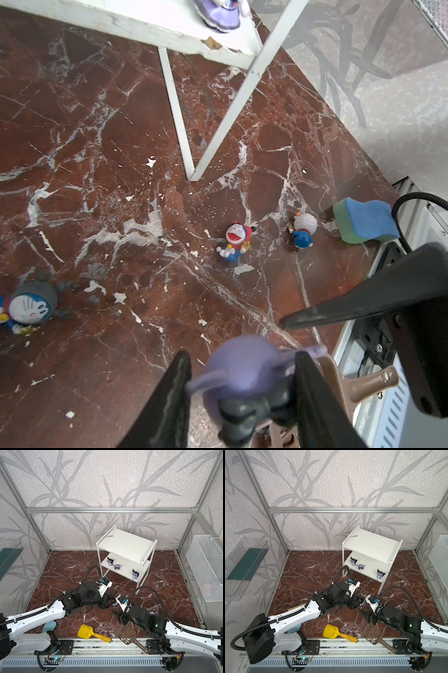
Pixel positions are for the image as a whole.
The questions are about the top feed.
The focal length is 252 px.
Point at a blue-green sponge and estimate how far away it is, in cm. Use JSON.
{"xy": [364, 221], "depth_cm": 39.5}
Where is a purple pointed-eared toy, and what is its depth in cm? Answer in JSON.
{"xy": [242, 372], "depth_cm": 8.5}
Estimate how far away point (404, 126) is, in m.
0.538
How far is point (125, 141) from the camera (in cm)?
28.5
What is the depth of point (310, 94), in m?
0.514
